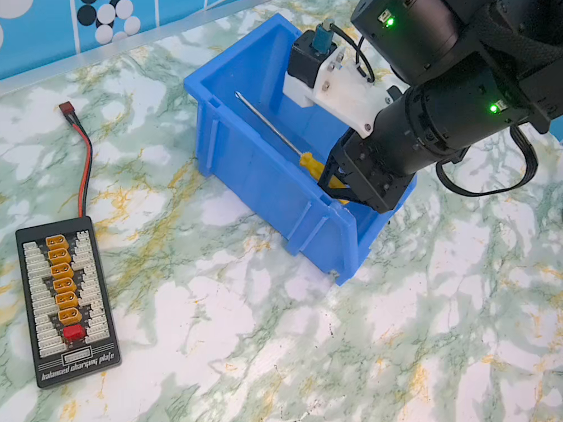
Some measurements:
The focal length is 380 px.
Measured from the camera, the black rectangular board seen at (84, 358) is 33.2 centimeters away.
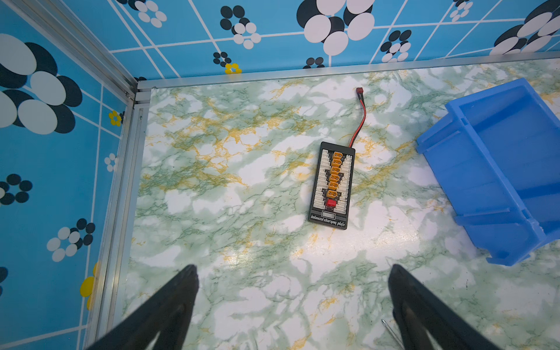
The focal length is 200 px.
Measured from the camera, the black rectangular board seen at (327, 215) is 33.6 centimeters away.
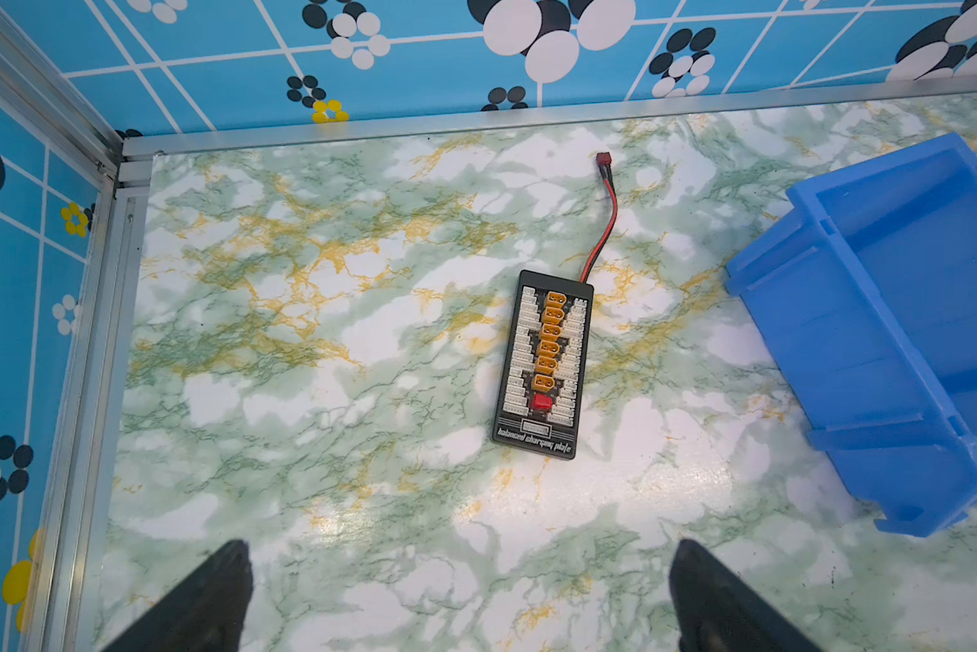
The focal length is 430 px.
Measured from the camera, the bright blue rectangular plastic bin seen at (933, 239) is 35.9 centimeters away.
